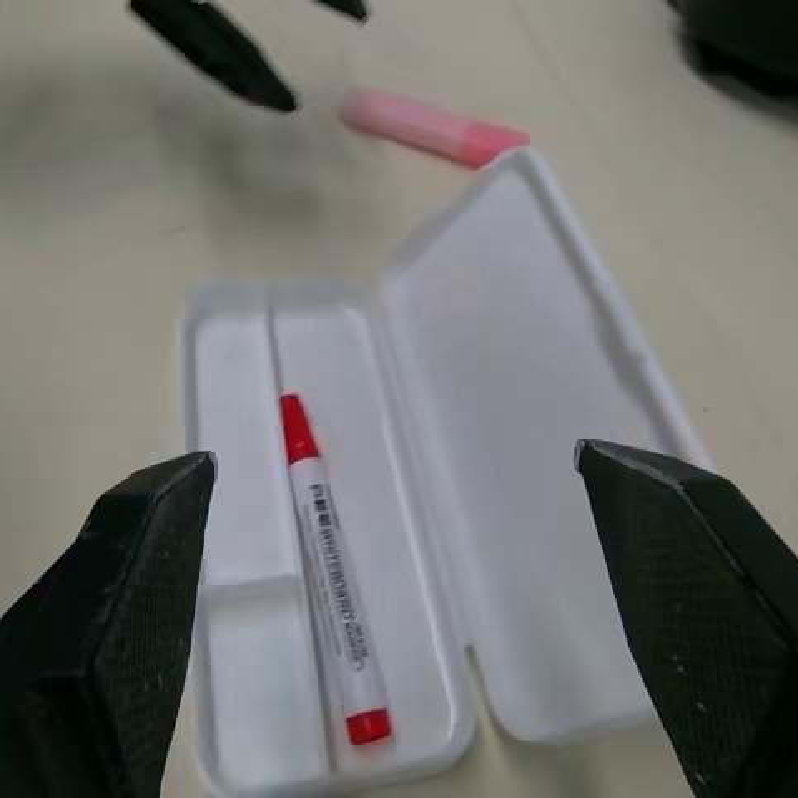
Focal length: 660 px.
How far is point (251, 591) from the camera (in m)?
0.22
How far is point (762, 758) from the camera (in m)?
0.06
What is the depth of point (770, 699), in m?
0.06
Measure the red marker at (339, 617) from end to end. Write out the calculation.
Physical size ≈ 12.4 cm
Endpoints: (281, 401), (373, 740)
Apparent size = √((373 - 281)² + (740 - 401)²) = 351 px
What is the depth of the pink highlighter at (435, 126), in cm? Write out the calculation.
Physical size ≈ 2.3 cm
Endpoints: (428, 150), (440, 111)
Apparent size = √((440 - 428)² + (150 - 111)²) = 41 px
Depth = focal length · physical size / apparent size = 660 · 2.3 / 41 = 37.0 cm
